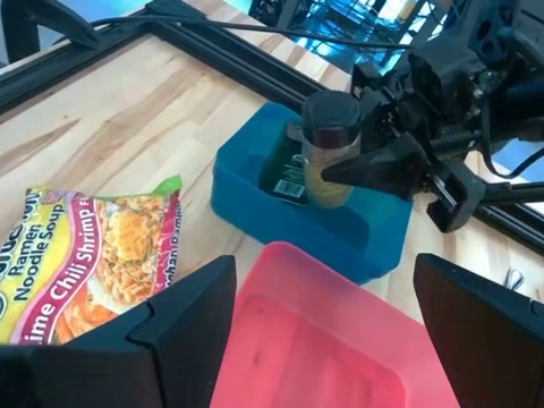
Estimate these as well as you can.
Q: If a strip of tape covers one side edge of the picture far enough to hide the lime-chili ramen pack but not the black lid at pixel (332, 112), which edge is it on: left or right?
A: left
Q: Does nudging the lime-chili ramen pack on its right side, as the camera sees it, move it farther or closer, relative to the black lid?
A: farther
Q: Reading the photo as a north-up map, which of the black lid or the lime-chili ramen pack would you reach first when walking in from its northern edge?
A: the black lid
